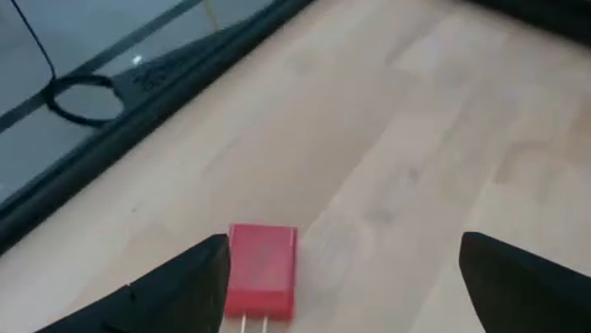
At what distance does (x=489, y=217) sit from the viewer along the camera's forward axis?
0.998ft

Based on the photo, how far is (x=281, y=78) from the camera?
389 mm

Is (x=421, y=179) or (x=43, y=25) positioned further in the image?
(x=43, y=25)

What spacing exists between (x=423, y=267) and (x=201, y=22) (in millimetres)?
1834

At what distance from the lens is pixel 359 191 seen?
0.315 m

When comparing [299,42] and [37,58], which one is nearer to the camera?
[299,42]

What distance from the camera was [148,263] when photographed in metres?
0.276

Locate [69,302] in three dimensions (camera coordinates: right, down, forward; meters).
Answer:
(-0.146, 0.089, 0.259)

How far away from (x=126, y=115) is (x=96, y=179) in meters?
0.059

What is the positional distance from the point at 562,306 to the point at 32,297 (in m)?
0.297

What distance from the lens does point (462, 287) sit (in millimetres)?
271

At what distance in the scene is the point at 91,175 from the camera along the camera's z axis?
314 mm

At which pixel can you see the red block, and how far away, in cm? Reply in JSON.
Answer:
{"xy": [263, 270], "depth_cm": 24.7}

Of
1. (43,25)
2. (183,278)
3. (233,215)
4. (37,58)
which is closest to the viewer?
(183,278)

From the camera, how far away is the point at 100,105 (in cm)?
155.3

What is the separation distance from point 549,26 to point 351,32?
22.6 cm

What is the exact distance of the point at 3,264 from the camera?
10.75 inches

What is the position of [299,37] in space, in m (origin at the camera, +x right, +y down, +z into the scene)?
(0.004, -0.136, 0.427)
